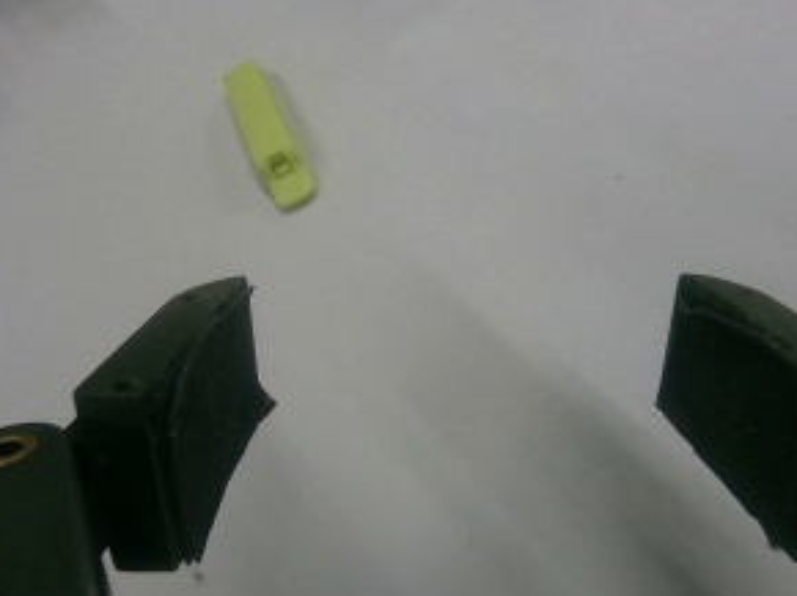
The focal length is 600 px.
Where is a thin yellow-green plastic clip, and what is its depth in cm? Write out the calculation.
Pixel: (273, 149)
Edges: (248, 145), (288, 126)
Size in pixels = √((288 − 248)² + (145 − 126)²) = 44 px
True size ≈ 1.4 cm
Depth = focal length × true size / size in pixels = 600 × 1.4 / 44 = 19.1 cm
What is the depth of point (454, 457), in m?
0.133
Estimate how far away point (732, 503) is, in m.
0.116
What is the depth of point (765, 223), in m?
0.142
